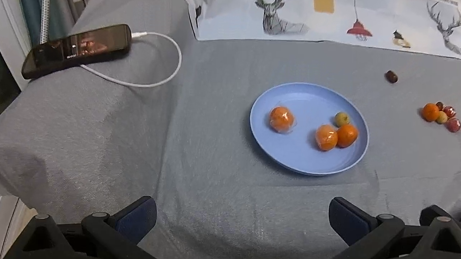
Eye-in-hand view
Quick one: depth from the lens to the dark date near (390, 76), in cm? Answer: 52.7 cm
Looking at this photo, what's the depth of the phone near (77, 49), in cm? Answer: 29.0 cm
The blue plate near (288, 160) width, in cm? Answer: 19.8 cm
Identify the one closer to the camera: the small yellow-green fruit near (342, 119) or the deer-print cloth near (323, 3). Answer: the small yellow-green fruit
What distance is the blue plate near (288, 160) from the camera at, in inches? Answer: 15.4 in
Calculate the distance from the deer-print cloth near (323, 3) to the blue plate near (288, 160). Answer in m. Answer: 0.508 m
